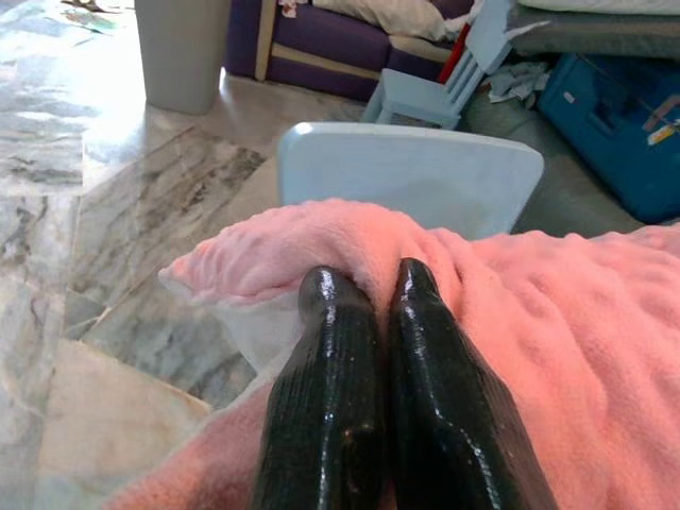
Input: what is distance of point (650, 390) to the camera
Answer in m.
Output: 0.099 meters or so.
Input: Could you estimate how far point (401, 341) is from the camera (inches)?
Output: Somewhere near 2.9 inches.
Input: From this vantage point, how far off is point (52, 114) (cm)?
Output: That's 132.3 centimeters.
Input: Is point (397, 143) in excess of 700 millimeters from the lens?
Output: No
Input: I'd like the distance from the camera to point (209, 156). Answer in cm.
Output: Approximately 138.7 centimeters.
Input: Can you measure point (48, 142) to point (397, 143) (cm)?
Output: 119.2 centimeters or so.
